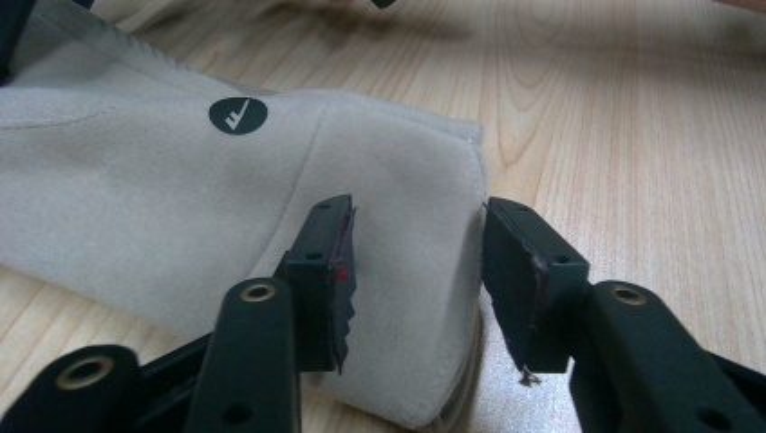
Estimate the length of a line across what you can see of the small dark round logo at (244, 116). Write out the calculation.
Real span ≈ 1.7 cm
Opposite edges: (210, 116), (266, 116)
Span in the image = 266 - 210 = 56 px
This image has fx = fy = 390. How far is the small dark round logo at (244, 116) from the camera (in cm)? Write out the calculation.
Distance = focal length · real span / span in the image = 390 · 1.7 / 56 = 11.8 cm
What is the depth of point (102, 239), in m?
0.104
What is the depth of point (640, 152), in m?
0.147
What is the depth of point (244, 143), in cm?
11.3
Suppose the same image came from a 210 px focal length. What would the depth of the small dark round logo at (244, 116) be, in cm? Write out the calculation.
Distance = focal length · real span / span in the image = 210 · 1.7 / 56 = 6.4 cm
